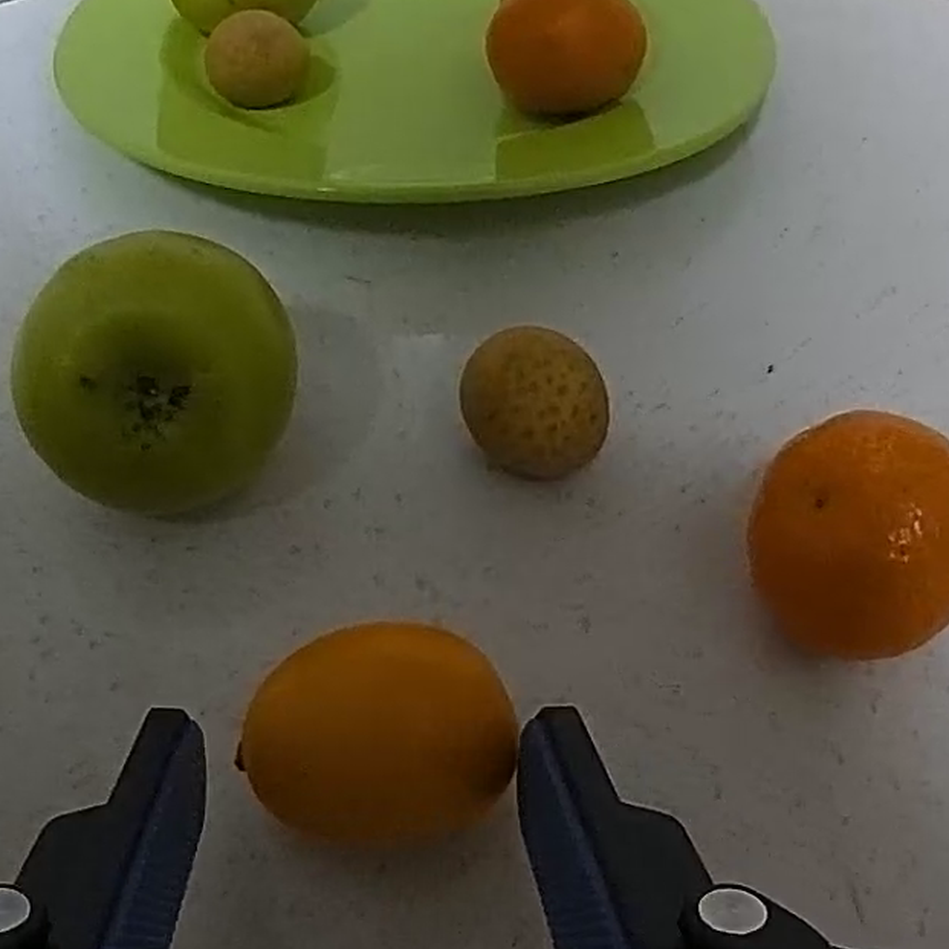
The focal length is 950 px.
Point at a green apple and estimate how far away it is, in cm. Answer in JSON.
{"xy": [152, 372], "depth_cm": 14.7}
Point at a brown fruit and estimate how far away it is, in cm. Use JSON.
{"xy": [532, 401], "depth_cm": 16.2}
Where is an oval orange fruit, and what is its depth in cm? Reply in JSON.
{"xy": [379, 728], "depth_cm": 11.7}
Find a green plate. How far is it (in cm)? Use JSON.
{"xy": [391, 144], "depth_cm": 23.3}
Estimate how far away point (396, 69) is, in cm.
26.4
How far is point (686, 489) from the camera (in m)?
0.172
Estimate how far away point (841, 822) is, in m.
0.131
